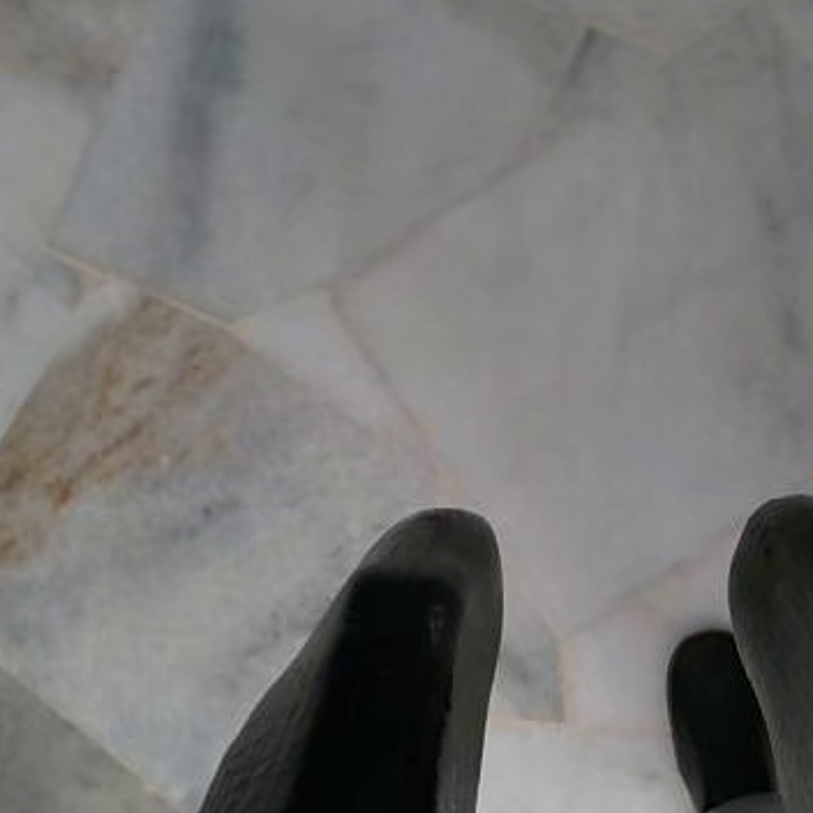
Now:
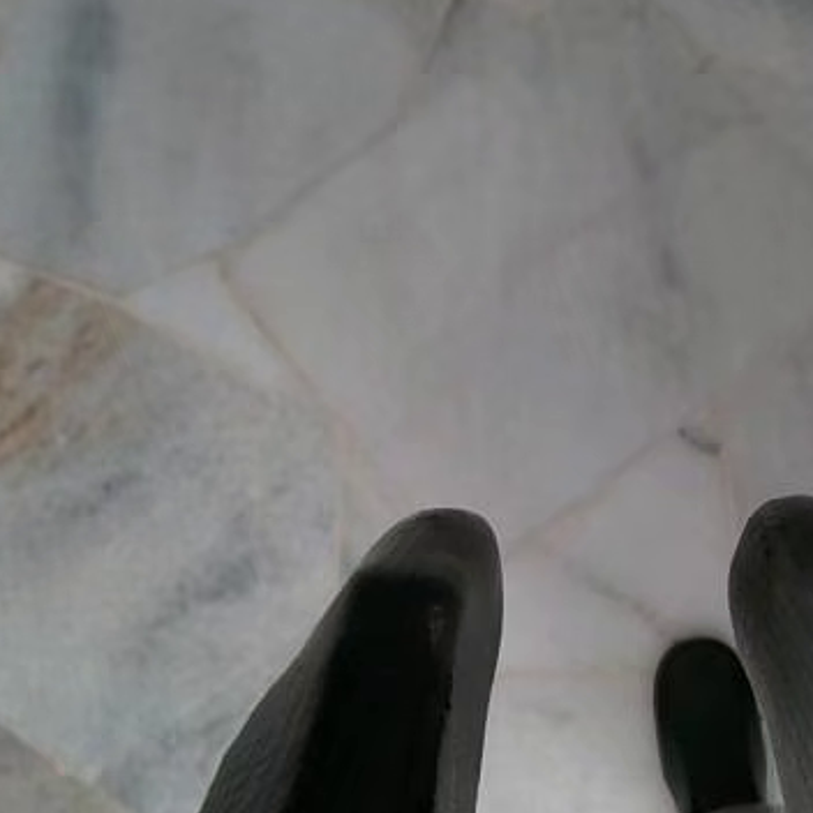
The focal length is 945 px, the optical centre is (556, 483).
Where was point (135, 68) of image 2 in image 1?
[257, 89]
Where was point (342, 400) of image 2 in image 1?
[448, 442]
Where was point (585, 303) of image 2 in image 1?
[701, 360]
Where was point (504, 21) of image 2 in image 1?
[636, 64]
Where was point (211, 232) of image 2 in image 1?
[325, 261]
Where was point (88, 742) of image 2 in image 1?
[177, 764]
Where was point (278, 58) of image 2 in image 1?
[402, 88]
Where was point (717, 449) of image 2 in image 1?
out of view
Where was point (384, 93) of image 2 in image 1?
[508, 130]
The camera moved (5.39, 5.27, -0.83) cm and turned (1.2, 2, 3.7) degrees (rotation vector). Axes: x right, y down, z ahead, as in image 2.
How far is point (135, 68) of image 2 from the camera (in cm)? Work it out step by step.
Same point in image 1: (257, 89)
Lens distortion: small
With the camera's turn undone = (257, 89) rotated by (-1.2, -2, -3.7) degrees = (199, 129)
Disparity in x = 199 - 135 = 64 px
Pixels from centre = 199 - 556 = -357 px
Depth = (focal length * move right - pixels from centre * move ahead) / disparity = (945 * 5.39 - (-357) * (-0.83)) / 64 = (5093.55 - 296.31) / 64 = 4797.24 / 64 = 75.0 cm
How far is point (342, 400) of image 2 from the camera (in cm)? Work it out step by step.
Same point in image 1: (448, 442)
Lens distortion: small
With the camera's turn undone = (448, 442) rotated by (-1.2, -2, -3.7) degrees = (413, 470)
Disparity in x = 413 - 342 = 71 px
Pixels from centre = 413 - 556 = -143 px
Depth = (focal length * move right - pixels from centre * move ahead) / disparity = (945 * 5.39 - (-143) * (-0.83)) / 71 = (5093.55 - 118.69) / 71 = 4974.86 / 71 = 70.1 cm
